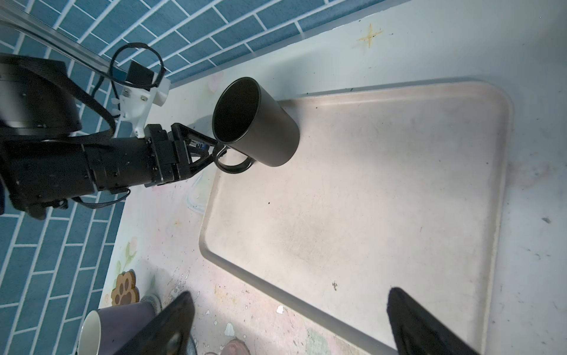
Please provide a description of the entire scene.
A pale, shallow tray rests on a whitish surface marked with faint coloured stains, beside a wall of blue tiles with light grout. A black robotic arm reaches in from the left and grips a dark mug by its handle near the tray's corner. A purple cup is partly visible at the lower left, and the dark, blurred tips of the gripper carrying the camera appear along the bottom edge.

From the camera, how far is point (178,301), in cm?
8.4

Give me the depth of the black cup at (260,128). (Unit: cm)
23.7

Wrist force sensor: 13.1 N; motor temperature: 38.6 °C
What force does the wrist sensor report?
The wrist sensor reports a force of 13.1 N.

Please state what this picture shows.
A black robotic gripper holds a dark mug by its handle above a pale tray on a light, paint-marked surface.

Is point (188,296) farther from the camera than the cream tray at (367,199), or is it the other way around?
cream tray at (367,199)

which is deeper point (158,190) or point (341,95)
point (158,190)

